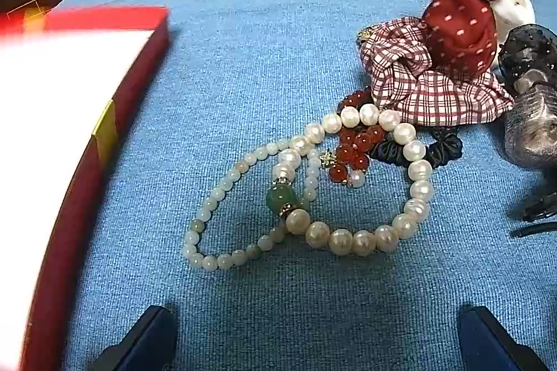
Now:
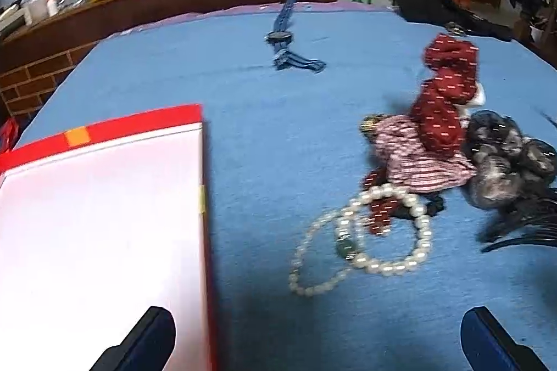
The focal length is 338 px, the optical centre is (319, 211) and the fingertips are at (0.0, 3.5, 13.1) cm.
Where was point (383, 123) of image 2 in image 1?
[379, 25]
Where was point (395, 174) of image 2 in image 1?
[383, 89]
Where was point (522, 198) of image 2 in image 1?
out of view
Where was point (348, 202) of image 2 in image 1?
[305, 128]
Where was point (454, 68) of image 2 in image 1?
out of view
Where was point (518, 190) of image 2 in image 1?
out of view
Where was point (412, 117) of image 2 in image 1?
[422, 18]
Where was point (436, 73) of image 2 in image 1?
out of view
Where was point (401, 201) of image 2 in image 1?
[389, 134]
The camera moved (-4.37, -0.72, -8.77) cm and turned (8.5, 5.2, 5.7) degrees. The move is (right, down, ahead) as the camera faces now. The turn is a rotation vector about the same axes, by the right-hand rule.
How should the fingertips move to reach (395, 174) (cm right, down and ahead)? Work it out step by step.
Same point in image 1: (383, 89)
Lens distortion: small
Without the rotation = (383, 89) rotated by (-8.5, -5.2, -5.7) degrees = (340, 140)
Shift in x = 340 − 395 = -55 px
Pixels from centre = 340 − 319 = 21 px
Depth = (focal length × move right − pixels from centre × move ahead) / shift = (338 × (-4.37) − 21 × (-8.77)) / (-55) = (-1477.06 − (-184.17)) / (-55) = -1292.89 / (-55) = 23.5 cm
Right of the camera = (x − centre x) × depth / focal length = (395 − 319) × 23.5 / 338 = 5.3 cm
Down from the camera = (y − centre y) × depth / focal length = (174 − 211) × 23.5 / 338 = -2.6 cm
From the fingertips = (right, down, depth) − fingertips = (5.3, -2.6, 23.5) − (0.0, 3.5, 13.1) = (5.3, -6.1, 10.4) cm
Between the fingers? no
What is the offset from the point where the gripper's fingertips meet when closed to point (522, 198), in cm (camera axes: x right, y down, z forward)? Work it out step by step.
Same point in image 1: out of view, so can't triangulate
Depth by eye ≈ 22.2 cm
Right of the camera ≈ 15.3 cm
Down from the camera ≈ -1.0 cm
From the fingertips = (right, down, depth) − fingertips = (15.3, -1.0, 22.2) − (0.0, 3.5, 13.1) = (15.3, -4.5, 9.1) cm
Between the fingers? no
